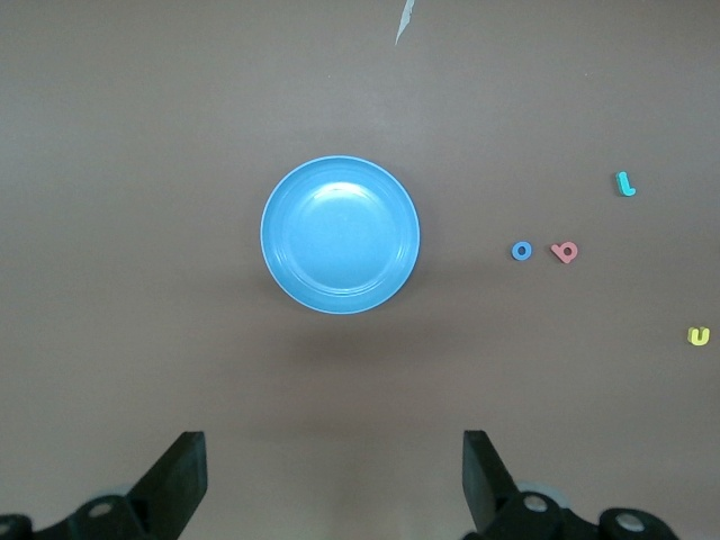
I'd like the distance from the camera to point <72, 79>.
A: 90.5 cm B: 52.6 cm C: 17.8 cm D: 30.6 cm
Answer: B
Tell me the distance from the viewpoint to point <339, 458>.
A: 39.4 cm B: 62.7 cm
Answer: B
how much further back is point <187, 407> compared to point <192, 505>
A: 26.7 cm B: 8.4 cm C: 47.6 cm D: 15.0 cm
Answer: C
